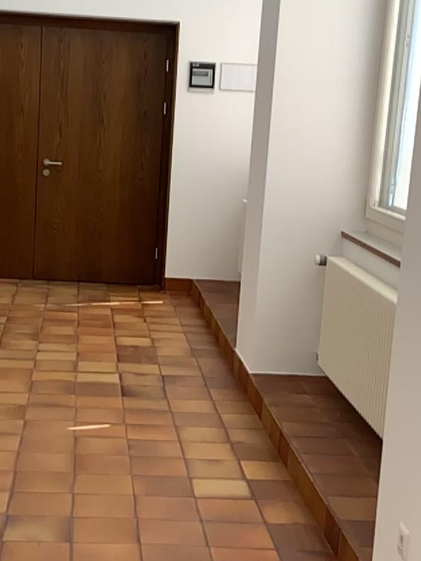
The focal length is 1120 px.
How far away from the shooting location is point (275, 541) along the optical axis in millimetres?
4098

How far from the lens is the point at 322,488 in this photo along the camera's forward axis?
4584 millimetres

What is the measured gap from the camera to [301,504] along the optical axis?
4.45 meters

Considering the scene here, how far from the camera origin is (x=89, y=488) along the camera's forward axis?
448cm
